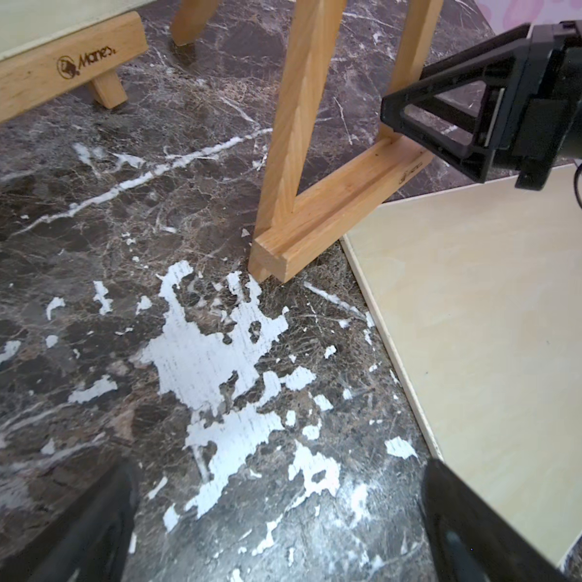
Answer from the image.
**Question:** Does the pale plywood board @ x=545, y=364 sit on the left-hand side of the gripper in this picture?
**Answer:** nope

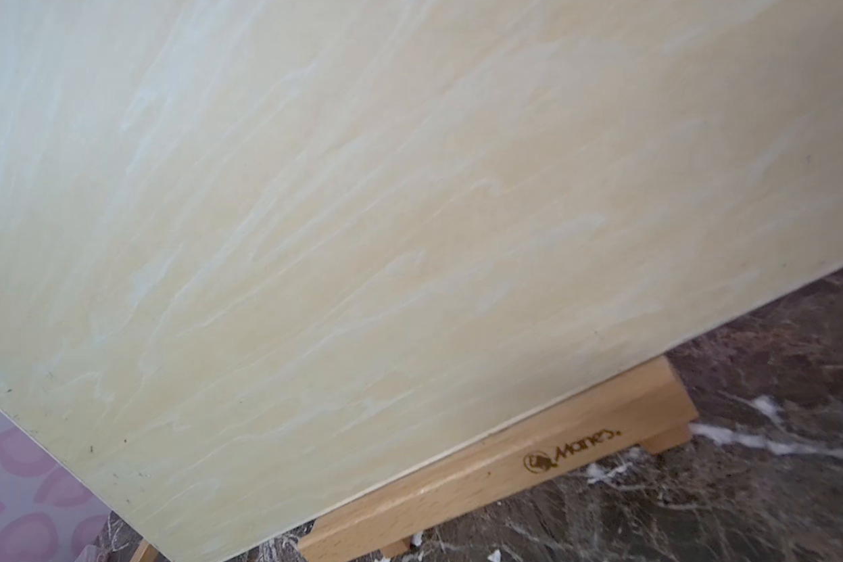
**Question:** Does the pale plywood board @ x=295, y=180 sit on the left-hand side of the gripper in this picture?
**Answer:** yep

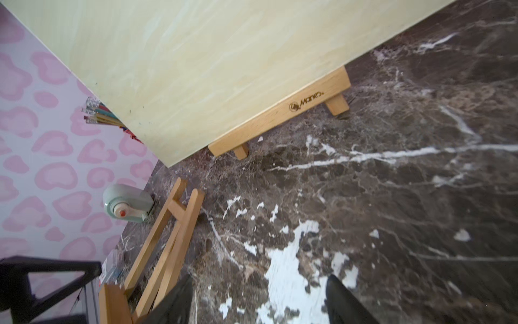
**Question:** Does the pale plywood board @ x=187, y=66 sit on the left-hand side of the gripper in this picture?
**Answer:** yep

